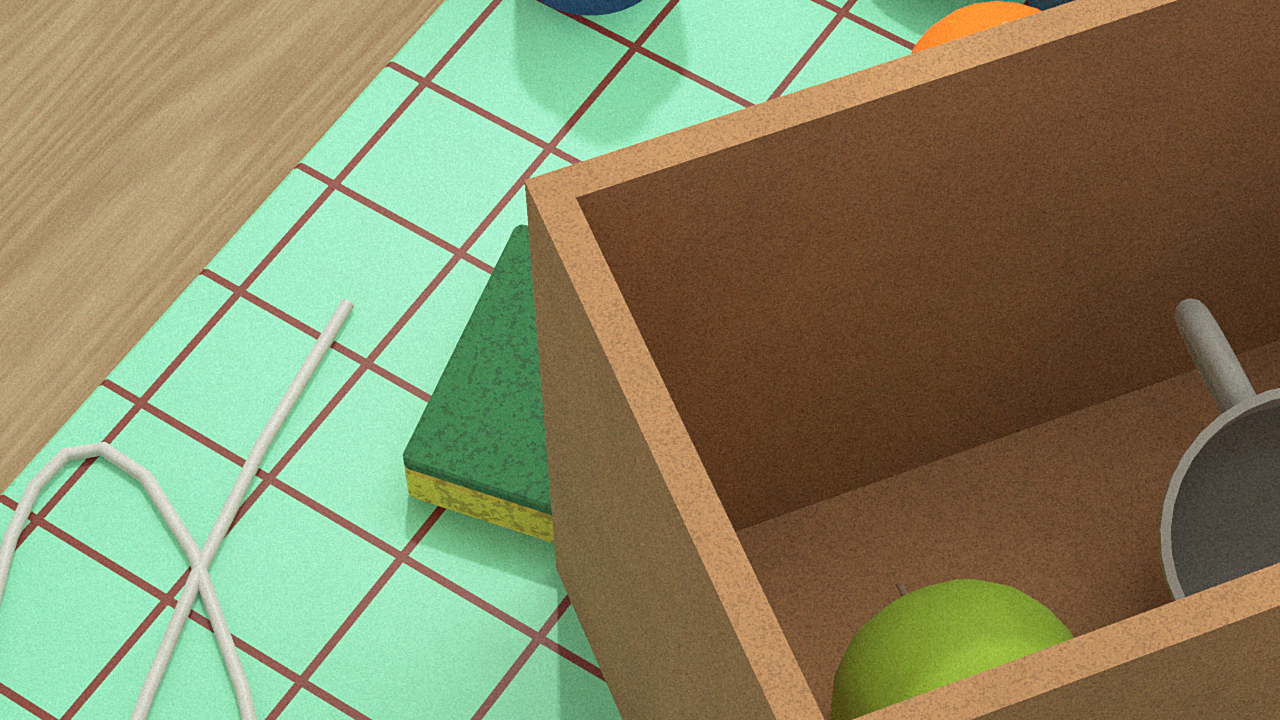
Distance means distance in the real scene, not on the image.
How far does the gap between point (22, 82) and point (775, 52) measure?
974mm

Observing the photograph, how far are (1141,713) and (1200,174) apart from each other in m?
0.233

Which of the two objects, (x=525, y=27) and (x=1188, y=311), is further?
(x=525, y=27)

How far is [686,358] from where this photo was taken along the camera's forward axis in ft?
3.229

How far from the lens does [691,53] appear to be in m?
1.202

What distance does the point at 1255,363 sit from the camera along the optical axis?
1.118m

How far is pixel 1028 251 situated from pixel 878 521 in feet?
0.406

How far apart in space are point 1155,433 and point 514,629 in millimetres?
231

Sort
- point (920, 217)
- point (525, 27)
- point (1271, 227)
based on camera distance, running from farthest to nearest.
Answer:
point (525, 27)
point (1271, 227)
point (920, 217)

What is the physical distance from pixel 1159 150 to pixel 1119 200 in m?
0.023

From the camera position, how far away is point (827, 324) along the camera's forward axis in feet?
3.280

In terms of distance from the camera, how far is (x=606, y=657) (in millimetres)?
1039

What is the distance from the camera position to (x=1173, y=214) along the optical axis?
1.026m

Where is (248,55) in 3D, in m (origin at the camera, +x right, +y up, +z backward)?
(-0.253, 0.197, -2.073)

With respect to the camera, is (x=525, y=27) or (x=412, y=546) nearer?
(x=412, y=546)

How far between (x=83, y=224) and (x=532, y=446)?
980mm

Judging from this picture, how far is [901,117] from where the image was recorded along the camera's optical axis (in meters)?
0.924

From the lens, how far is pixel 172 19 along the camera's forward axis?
209.0 cm

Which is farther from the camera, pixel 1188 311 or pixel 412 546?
pixel 412 546

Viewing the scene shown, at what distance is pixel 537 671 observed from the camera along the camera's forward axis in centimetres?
106.0

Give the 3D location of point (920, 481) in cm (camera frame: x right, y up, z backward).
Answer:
(9.6, -4.1, -109.4)

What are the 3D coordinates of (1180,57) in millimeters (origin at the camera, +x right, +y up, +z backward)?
(161, 90, -954)

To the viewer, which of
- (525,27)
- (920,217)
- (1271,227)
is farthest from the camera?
(525,27)
